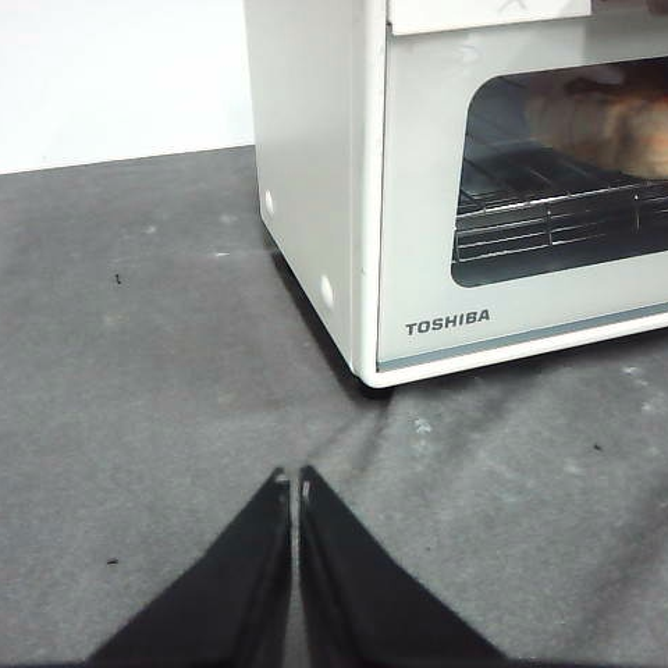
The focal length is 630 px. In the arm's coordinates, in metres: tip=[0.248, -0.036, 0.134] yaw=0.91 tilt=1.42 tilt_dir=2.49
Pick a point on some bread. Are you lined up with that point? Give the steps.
Bread: at (645, 128)
Where the gripper would land if lowered straight down: below the image
Offset right in the image ≈ 0.171 m
Offset up in the image ≈ 0.212 m
Image right, in the arm's axes = (cos(yaw), sin(yaw)) = (cos(0.91), sin(0.91)) = (0.614, 0.790)
Image up, in the arm's axes = (-sin(yaw), cos(yaw)) = (-0.790, 0.614)
Move = offset right · image right + offset up · image up = 0.171 · (0.614, 0.790) + 0.212 · (-0.790, 0.614) = (-0.062, 0.265) m
Target = tip + move = (0.248, -0.036) + (-0.062, 0.265) = (0.186, 0.229) m
Length of the move = √((-0.062)² + 0.265²) = 0.272 m
Lined up (within 0.02 m)? 0.272 ≥ 0.02, so no
